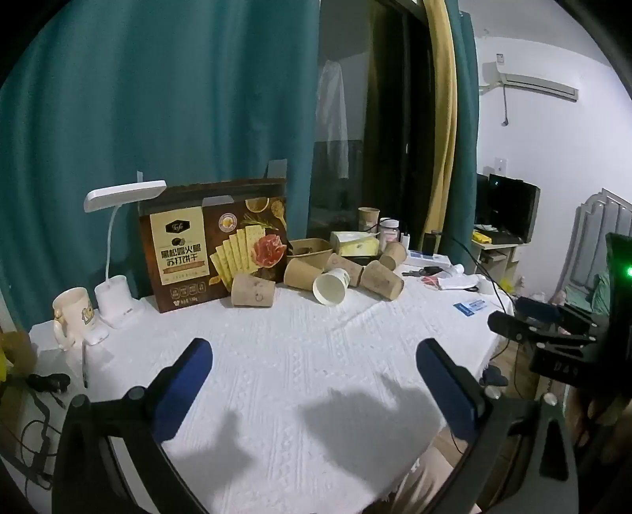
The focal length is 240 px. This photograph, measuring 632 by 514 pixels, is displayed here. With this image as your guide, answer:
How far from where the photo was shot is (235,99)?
48.5cm

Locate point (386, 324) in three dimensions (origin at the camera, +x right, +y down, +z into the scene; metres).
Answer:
(0.145, 0.110, 0.460)

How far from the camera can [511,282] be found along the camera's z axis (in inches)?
60.57

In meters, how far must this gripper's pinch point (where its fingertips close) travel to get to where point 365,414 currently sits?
0.225

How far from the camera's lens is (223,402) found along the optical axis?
27.8 cm

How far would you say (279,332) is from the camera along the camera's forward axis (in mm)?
432

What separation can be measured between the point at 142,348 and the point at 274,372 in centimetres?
25.1

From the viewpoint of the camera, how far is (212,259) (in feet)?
1.595

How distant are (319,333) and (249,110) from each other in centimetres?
55.7

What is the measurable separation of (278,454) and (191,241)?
0.407 meters

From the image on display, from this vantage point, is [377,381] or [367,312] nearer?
[377,381]

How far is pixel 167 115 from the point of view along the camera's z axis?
0.390 meters

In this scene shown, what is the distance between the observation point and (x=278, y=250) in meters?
0.578

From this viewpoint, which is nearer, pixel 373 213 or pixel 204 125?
pixel 204 125

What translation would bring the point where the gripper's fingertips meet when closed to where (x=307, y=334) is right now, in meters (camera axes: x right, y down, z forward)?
(-0.011, 0.085, 0.301)

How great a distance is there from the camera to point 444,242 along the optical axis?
3.760ft

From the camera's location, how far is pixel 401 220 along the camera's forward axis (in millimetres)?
1264

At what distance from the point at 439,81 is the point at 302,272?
3.766 ft

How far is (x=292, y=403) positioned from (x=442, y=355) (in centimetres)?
26.5

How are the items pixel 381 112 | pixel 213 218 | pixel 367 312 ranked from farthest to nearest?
1. pixel 381 112
2. pixel 367 312
3. pixel 213 218

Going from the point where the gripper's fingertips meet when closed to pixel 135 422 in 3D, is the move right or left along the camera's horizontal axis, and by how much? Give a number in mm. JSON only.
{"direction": "left", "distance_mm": 55}

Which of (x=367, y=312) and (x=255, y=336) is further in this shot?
(x=367, y=312)

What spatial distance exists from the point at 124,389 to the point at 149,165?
1.495 feet

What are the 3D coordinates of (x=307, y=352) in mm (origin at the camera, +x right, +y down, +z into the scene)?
(-10, 139, 387)

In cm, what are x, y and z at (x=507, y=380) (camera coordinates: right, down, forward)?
(121.4, 69.7, 103.1)

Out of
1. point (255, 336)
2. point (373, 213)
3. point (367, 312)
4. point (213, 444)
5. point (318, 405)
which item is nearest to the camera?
point (213, 444)

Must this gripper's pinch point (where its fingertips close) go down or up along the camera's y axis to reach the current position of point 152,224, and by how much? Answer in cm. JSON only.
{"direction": "up", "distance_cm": 12.0}
